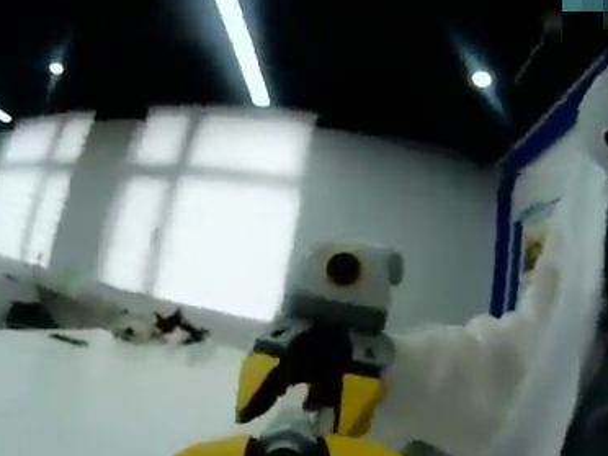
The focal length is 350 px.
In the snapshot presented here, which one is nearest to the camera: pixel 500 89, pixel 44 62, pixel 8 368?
pixel 8 368

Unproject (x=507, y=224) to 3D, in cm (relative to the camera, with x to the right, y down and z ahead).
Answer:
(158.4, -8.0, 237.5)

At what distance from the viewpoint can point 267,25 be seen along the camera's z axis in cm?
224.7

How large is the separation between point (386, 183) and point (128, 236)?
2.178 m

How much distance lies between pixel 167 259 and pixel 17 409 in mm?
2243

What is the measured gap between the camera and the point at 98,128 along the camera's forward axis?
2.978 m

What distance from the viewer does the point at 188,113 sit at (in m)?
2.958

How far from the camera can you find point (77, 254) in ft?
8.698

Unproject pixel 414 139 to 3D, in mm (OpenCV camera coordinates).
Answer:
(938, -774, 2802)

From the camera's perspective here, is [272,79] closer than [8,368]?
No

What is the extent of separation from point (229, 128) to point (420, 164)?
1.640 meters

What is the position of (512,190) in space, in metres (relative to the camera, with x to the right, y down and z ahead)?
(1.618, -0.349, 2.347)

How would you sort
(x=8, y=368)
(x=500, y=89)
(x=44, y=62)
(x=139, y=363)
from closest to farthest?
(x=8, y=368) < (x=139, y=363) < (x=500, y=89) < (x=44, y=62)

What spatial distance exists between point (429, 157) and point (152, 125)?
247.7 cm

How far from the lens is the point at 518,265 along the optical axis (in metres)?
2.044

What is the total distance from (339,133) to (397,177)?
23.93 inches

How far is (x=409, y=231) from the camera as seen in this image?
2.604 metres

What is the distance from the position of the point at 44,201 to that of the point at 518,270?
4.194 metres

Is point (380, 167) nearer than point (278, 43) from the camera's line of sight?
No

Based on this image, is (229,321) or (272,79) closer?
(229,321)

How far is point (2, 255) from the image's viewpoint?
267.0 cm

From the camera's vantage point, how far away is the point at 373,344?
21.7 centimetres

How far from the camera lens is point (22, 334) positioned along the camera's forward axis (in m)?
0.965
